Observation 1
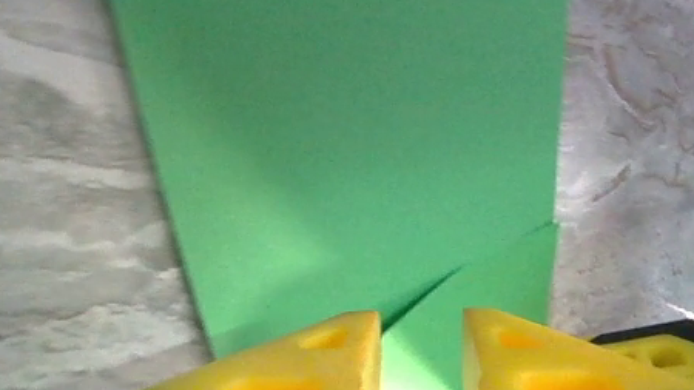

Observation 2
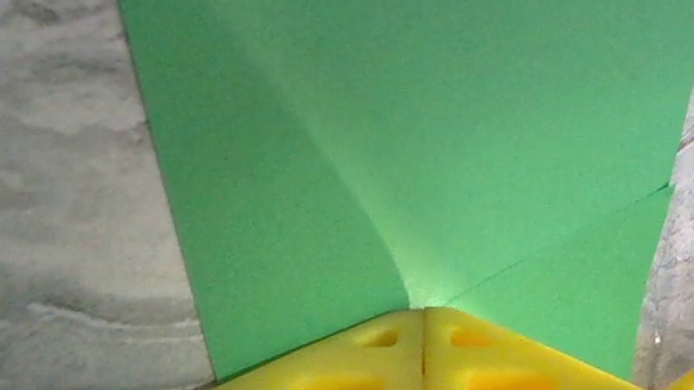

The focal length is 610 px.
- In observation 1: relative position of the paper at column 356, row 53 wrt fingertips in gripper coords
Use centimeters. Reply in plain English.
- Measured from the fingertips in the gripper frame, the paper at column 356, row 53 lies 1.2 cm to the left, 3.2 cm up and 4.1 cm forward.
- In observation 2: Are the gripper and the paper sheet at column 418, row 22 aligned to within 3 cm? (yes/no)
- no
